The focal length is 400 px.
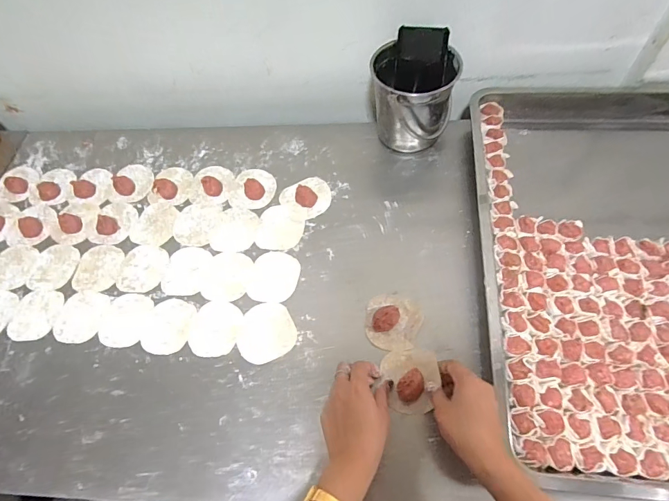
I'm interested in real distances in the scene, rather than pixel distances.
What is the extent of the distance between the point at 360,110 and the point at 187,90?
0.352 m

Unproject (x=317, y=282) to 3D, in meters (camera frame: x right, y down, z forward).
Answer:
(-0.025, 0.047, 0.581)

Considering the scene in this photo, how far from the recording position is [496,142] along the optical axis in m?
0.637

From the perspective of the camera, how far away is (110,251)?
63.3 cm

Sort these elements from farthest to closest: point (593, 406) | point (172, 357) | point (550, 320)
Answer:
point (172, 357), point (550, 320), point (593, 406)

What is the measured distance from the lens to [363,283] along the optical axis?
57.4 centimetres

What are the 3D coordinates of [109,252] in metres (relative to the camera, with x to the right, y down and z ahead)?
(-0.359, 0.004, 0.633)

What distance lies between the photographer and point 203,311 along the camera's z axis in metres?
0.576

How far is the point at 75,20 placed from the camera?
0.742 metres

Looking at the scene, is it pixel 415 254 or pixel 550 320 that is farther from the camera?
pixel 415 254

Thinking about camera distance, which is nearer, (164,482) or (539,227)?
(164,482)

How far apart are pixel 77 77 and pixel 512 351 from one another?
0.926 meters

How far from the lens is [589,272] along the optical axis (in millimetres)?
522

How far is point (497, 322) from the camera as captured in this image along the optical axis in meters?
0.486

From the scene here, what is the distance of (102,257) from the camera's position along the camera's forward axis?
63.1 cm

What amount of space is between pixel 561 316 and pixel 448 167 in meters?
0.300

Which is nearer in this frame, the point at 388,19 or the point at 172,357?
the point at 172,357

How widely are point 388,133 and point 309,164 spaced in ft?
0.473

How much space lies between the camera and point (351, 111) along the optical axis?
2.467 ft

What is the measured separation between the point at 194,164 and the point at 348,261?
341 millimetres

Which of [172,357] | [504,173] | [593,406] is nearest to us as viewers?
[593,406]

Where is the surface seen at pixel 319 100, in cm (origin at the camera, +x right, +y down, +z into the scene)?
(-2.8, -28.1, 74.6)

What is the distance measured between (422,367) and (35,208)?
0.684 metres
